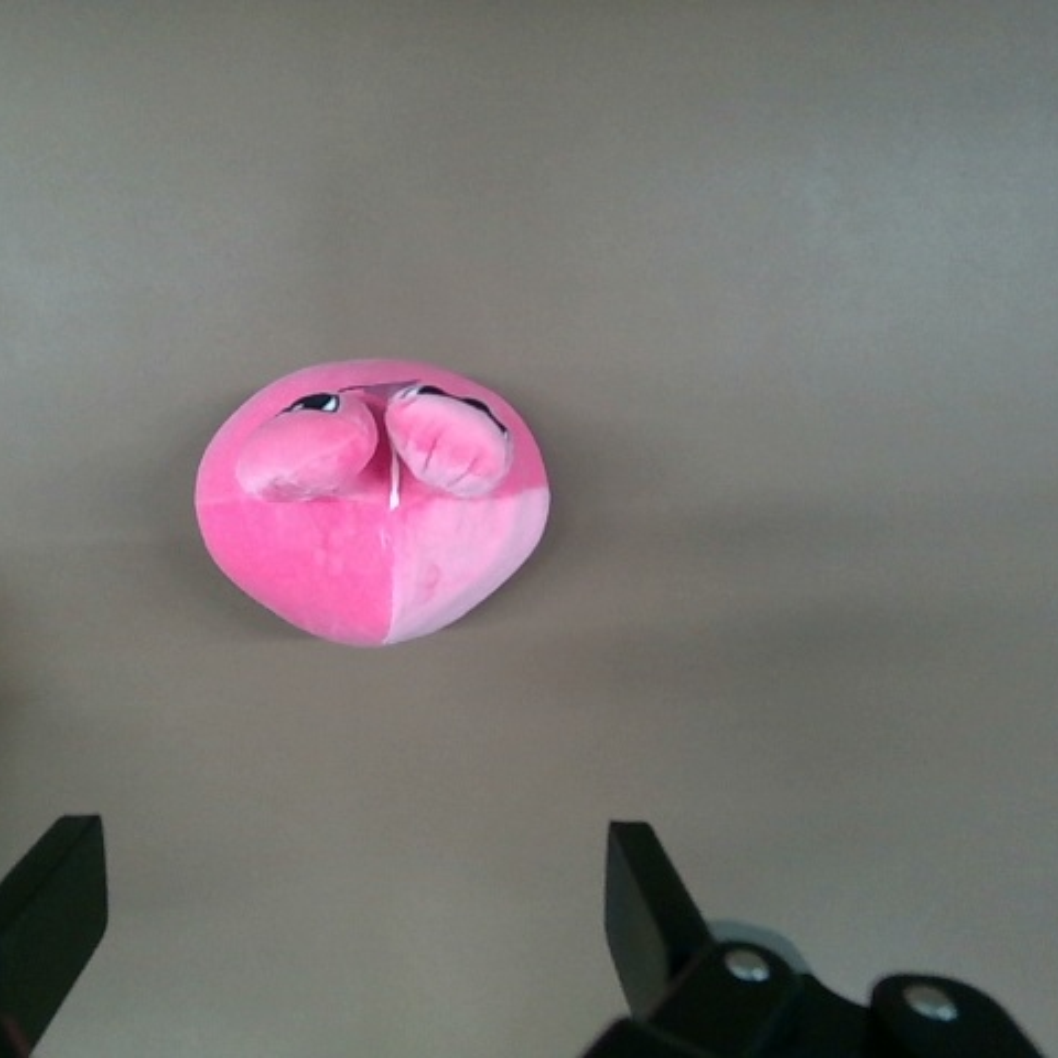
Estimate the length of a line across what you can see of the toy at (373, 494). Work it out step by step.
Actual span ≈ 15.5 cm
Opposite edges: (268, 389), (481, 602)
Span in pixels = sqrt((481 - 268)^2 + (602 - 389)^2) = 301 px
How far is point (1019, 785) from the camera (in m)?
0.578
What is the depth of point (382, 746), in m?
0.558
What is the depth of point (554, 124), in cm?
48.7
